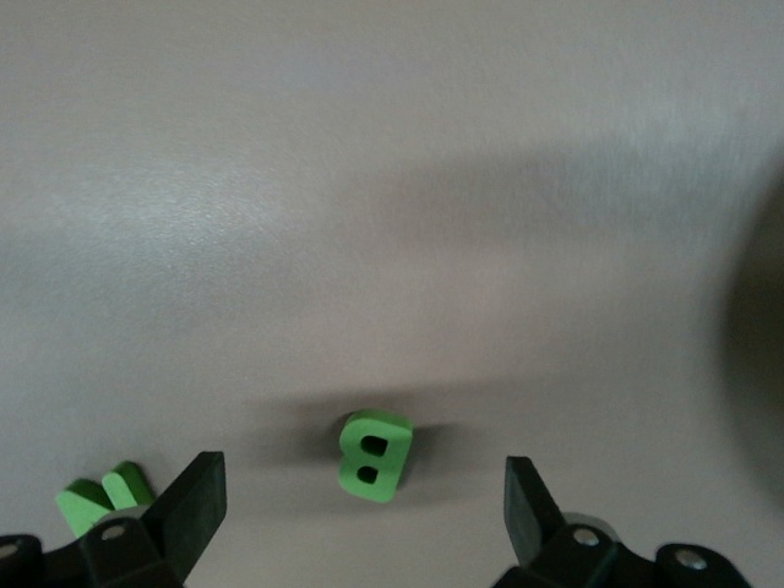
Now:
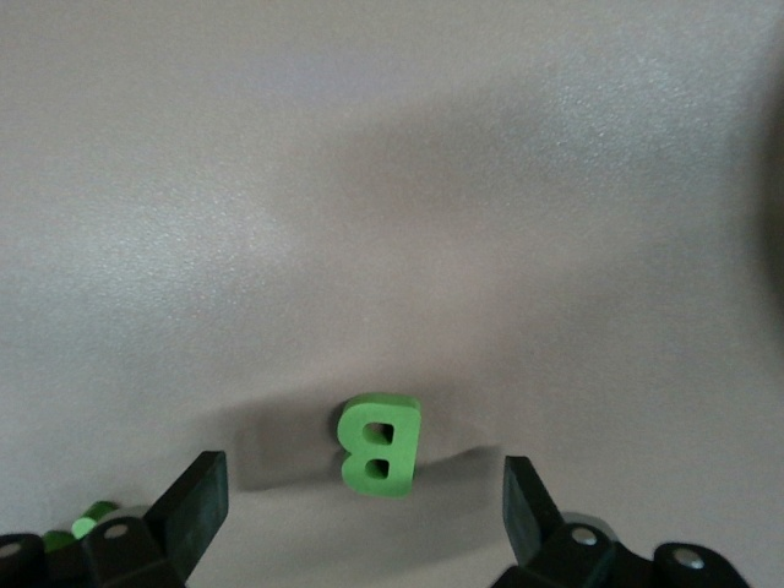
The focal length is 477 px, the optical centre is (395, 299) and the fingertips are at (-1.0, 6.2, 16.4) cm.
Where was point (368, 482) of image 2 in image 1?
[358, 484]
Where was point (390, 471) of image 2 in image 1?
[378, 478]
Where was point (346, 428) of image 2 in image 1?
[346, 437]
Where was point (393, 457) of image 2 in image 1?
[383, 467]
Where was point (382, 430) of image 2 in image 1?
[377, 443]
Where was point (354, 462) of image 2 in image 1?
[349, 466]
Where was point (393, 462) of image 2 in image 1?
[382, 471]
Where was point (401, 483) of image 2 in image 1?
[386, 489]
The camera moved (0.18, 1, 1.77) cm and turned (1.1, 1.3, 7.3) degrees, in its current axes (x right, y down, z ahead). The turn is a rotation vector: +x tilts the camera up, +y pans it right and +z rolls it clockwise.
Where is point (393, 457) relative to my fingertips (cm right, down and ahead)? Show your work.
In image 1: (383, 467)
Lens distortion: small, but the point shifts too little to triangulate reliably
Depth ~ 14.8 cm
Right of the camera = (x - centre x) * depth / focal length = (393 - 395) * 14.8 / 477 = -0.1 cm
Down from the camera = (y - centre y) * depth / focal length = (457 - 299) * 14.8 / 477 = 4.9 cm
Offset = (right, down, depth) - fingertips = (-0.1, 4.9, 14.8) - (-1.0, 6.2, 16.4) = (0.9, -1.3, -1.6) cm
Between the fingers? maybe
